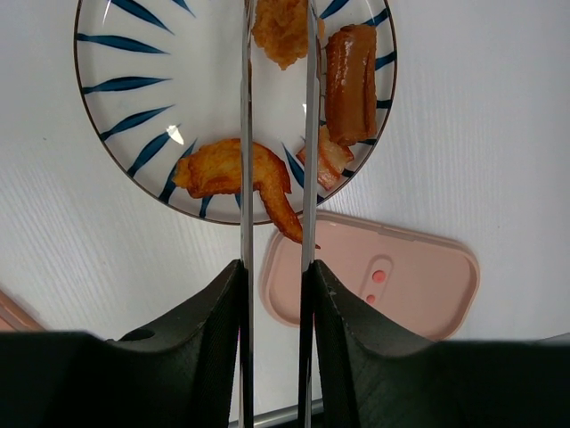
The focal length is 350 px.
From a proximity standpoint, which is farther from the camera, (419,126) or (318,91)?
(419,126)

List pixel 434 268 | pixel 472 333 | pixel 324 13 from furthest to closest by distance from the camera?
pixel 472 333 → pixel 434 268 → pixel 324 13

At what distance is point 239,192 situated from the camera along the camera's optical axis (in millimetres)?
242

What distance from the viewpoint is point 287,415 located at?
1.076ft

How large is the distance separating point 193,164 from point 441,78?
0.188 meters

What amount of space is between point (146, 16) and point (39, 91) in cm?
8.5

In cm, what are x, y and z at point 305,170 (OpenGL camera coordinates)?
(1.4, 3.2, -24.6)

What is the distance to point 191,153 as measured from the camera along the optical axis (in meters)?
0.241

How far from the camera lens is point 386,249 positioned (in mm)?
285

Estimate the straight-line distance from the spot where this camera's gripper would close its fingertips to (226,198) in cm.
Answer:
11.3

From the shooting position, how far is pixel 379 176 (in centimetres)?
26.9

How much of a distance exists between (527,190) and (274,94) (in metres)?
0.225

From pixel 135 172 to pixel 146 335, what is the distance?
0.611 ft

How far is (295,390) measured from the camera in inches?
12.64

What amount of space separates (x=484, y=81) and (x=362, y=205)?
128 mm

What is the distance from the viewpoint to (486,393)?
31mm

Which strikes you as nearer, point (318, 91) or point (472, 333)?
point (318, 91)

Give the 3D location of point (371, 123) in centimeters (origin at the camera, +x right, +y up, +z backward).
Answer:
(5.8, 6.2, -23.3)

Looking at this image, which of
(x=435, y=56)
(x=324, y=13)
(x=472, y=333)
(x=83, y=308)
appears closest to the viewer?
(x=324, y=13)

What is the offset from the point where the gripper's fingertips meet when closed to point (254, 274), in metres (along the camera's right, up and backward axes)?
(-0.021, -0.026, -0.132)

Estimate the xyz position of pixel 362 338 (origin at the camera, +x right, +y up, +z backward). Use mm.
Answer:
(16, -25, -71)

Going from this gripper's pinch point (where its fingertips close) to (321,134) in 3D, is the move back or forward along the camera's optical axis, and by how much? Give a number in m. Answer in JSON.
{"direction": "forward", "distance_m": 0.089}

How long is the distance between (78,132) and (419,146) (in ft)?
0.801

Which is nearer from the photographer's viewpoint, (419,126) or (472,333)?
(419,126)

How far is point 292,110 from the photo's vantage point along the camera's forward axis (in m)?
0.241

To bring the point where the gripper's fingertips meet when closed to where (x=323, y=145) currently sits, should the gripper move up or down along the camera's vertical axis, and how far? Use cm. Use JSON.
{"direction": "up", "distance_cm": 6.9}

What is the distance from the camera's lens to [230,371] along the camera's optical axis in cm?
8.9
